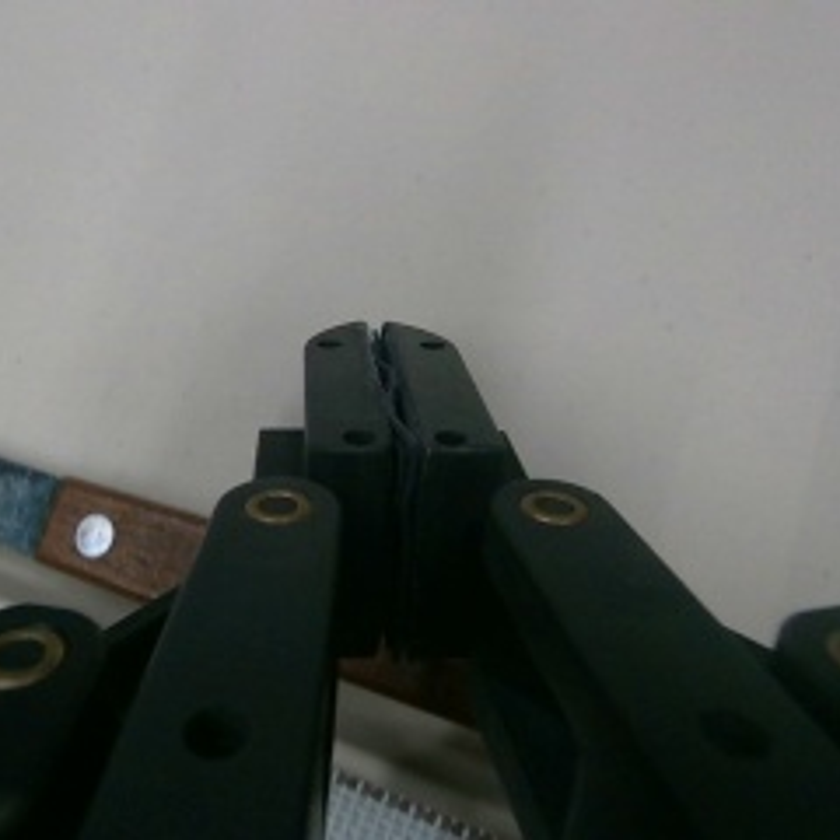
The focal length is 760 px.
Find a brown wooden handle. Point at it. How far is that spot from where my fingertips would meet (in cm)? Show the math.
Where the fingertips would meet: pixel (389, 433), depth: about 11.2 cm
Brown wooden handle: pixel (145, 565), depth: about 10.5 cm
Ahead = object depth - fingertip depth = 10.5 - 11.2 = -0.7 cm
Right of the fingertips: about -3.4 cm
Down from the fingertips: about 1.8 cm
Total distance = sqrt(ahead^2 + right^2 + down^2) = sqrt((-0.7)^2 + (-3.4)^2 + 1.8^2) = 3.9 cm
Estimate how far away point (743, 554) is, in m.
0.101
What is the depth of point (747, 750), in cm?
5.1
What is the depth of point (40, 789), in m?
0.049
